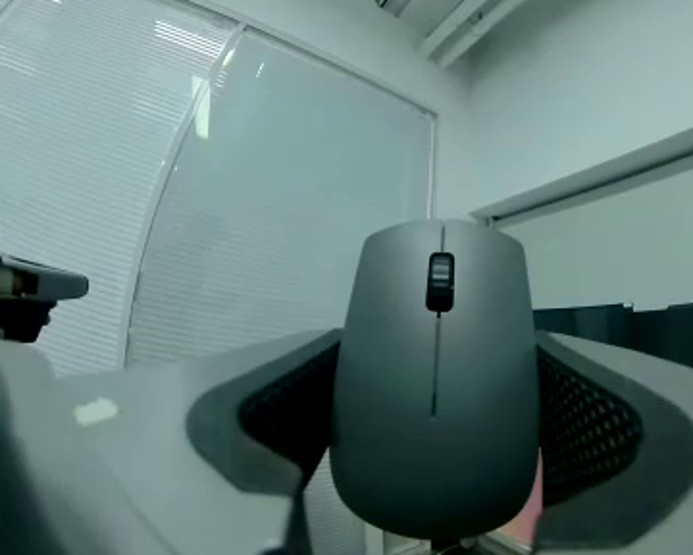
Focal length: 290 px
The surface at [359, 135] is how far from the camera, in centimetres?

130.6 centimetres

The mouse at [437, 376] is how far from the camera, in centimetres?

8.9 centimetres

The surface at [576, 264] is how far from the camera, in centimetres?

101.4 centimetres

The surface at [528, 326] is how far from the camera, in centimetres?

9.3 centimetres

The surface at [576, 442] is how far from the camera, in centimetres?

6.9 centimetres

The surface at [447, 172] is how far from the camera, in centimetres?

146.8 centimetres

